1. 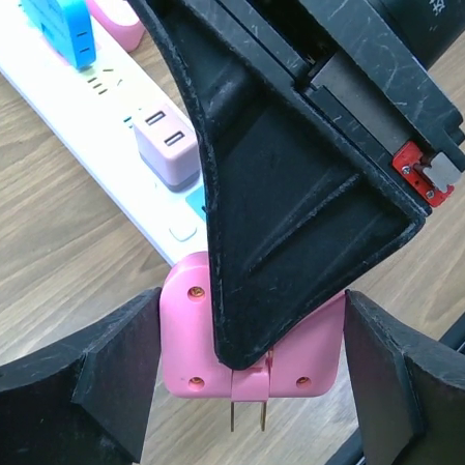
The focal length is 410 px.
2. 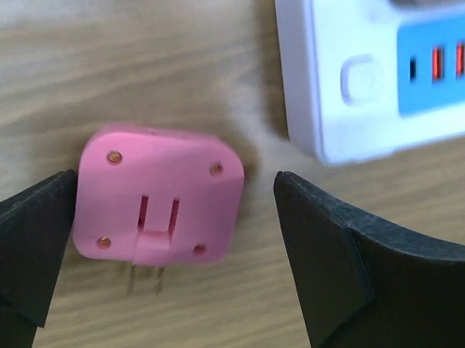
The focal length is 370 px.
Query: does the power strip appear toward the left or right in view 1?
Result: Left.
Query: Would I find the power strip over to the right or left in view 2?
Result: Right.
